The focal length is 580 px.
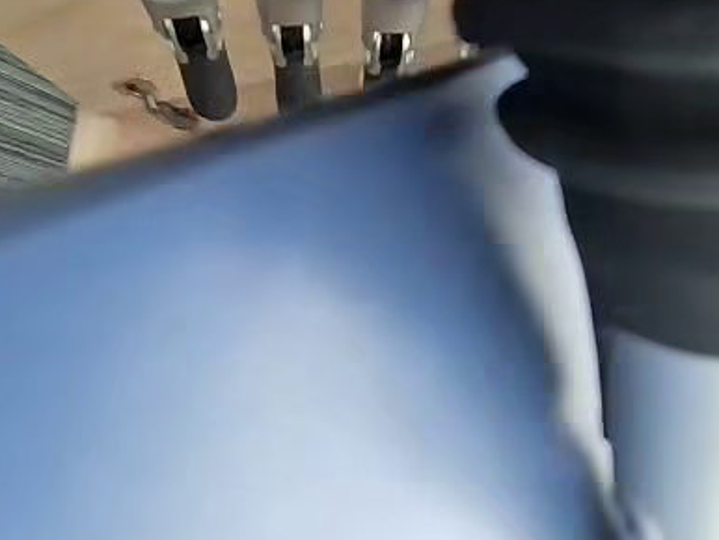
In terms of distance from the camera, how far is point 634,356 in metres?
0.072

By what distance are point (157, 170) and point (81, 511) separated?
3.6 cm

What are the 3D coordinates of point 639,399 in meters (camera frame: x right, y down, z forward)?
(0.034, 0.015, 0.074)

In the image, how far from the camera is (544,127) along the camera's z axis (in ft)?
0.209

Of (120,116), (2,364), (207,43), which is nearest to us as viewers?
(2,364)

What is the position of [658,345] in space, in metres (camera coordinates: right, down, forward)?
(0.033, 0.008, 0.069)

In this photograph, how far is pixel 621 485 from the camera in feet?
0.275

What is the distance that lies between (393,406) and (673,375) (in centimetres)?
3.2

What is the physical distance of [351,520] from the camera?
0.226 ft

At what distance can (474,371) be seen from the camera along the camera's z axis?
0.088 m

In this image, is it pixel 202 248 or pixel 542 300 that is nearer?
pixel 202 248

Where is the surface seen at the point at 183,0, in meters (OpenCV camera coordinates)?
(-0.035, -0.054, 0.112)

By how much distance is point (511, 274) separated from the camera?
9.9 cm

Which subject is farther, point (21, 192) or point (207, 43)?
point (207, 43)

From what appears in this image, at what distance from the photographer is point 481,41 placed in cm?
6.6

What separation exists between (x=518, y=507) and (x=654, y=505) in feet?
0.056

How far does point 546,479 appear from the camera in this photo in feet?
0.305

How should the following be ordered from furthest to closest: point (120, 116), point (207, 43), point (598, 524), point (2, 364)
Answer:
1. point (120, 116)
2. point (207, 43)
3. point (598, 524)
4. point (2, 364)

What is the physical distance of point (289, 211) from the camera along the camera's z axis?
0.074 meters

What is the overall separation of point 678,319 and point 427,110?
0.163 feet

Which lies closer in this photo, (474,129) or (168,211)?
(168,211)

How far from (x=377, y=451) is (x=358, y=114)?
0.156ft

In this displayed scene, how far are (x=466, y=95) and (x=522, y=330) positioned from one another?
42mm
